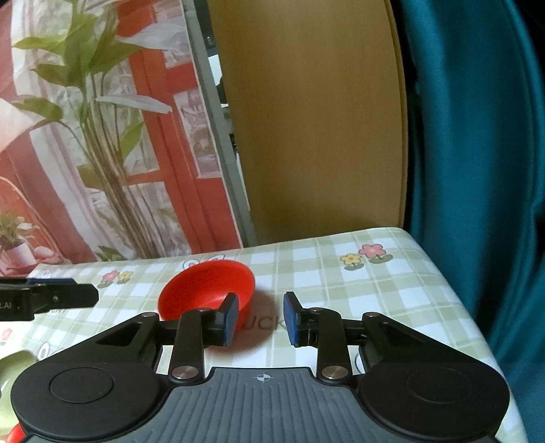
In the actual world, point (73, 203) is how far from point (330, 194)? In centimeters, please. -> 52.4
In the actual world, point (437, 139) is how far from point (98, 240)? In centimeters, please. -> 67.1
In the actual world, point (92, 125) is how far from point (416, 70)? In centimeters, please. -> 53.0
